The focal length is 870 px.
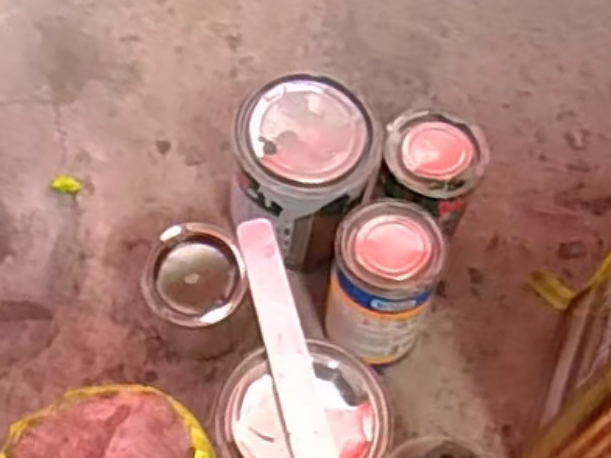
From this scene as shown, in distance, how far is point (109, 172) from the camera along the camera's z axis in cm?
74.2

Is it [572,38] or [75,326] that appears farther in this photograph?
[572,38]

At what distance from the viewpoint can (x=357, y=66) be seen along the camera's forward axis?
797 mm

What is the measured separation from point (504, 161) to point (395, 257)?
0.754ft

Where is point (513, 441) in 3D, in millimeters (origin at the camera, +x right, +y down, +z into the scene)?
(152, 156, 647)

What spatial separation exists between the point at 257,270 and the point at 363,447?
130 mm

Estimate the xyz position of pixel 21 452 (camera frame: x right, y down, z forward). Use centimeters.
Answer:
(-10.1, 7.9, 30.5)

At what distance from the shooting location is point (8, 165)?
29.00 inches

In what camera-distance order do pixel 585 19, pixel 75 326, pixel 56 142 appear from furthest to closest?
pixel 585 19, pixel 56 142, pixel 75 326

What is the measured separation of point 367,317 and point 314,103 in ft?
0.512

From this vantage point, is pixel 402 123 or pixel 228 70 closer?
pixel 402 123

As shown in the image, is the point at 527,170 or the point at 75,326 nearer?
the point at 75,326

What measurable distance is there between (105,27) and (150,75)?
7.0 cm

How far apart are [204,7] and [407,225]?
34.7 centimetres

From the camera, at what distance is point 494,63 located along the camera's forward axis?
2.636 ft

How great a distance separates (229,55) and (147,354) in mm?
285

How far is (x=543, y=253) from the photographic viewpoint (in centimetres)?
72.1

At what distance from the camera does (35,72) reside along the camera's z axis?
77.9cm

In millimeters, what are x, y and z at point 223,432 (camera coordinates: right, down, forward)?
(-49, 121, 517)

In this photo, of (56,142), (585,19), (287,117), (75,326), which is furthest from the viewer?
(585,19)

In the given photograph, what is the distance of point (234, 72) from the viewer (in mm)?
781

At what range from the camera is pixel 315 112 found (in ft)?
2.036

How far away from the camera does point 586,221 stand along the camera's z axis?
0.735 meters
